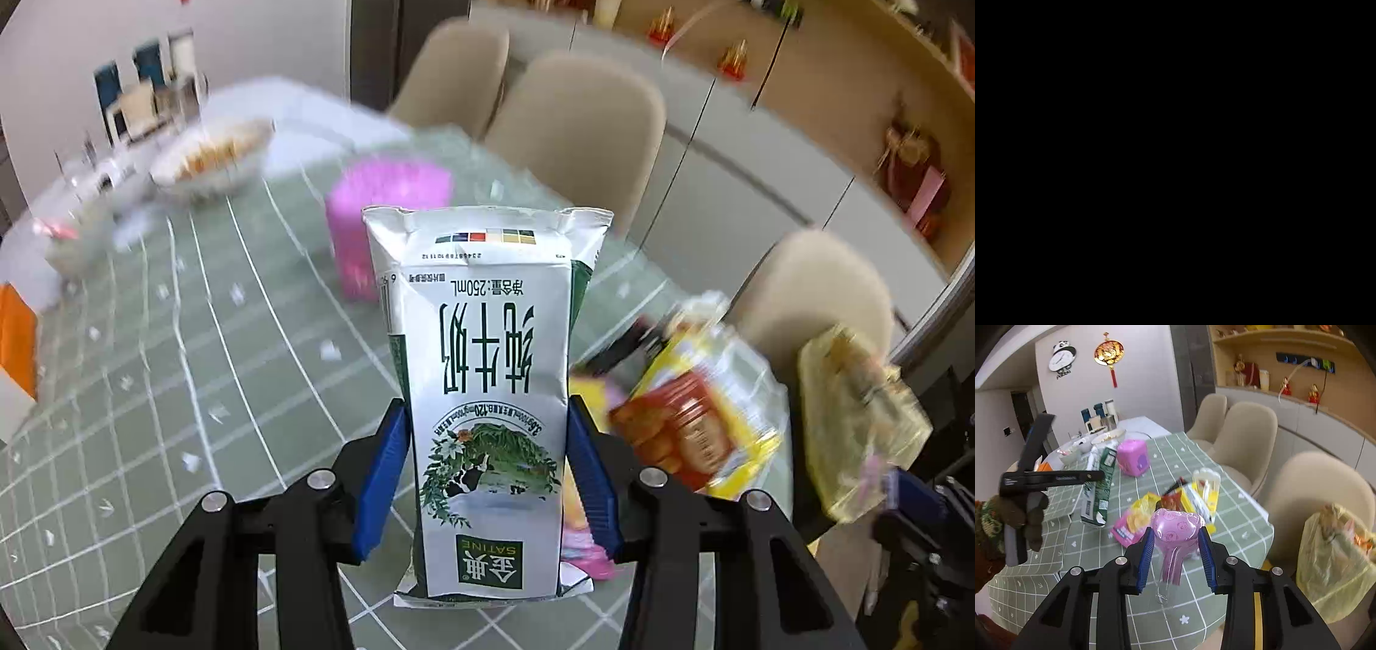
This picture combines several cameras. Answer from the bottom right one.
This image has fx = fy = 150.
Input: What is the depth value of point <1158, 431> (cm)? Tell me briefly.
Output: From the lens, point <1158, 431> is about 75 centimetres away.
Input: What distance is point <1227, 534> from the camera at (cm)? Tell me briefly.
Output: The camera sees point <1227, 534> at a depth of 26 centimetres.
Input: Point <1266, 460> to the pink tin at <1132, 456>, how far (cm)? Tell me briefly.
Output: The direct distance between point <1266, 460> and the pink tin at <1132, 456> works out to 66 centimetres.
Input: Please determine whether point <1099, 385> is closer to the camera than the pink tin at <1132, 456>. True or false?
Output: False
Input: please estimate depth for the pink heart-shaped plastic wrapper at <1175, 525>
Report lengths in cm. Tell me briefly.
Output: The pink heart-shaped plastic wrapper at <1175, 525> sits 13 centimetres from the camera.
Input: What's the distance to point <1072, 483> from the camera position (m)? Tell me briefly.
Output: The camera is separated from point <1072, 483> by 0.17 metres.
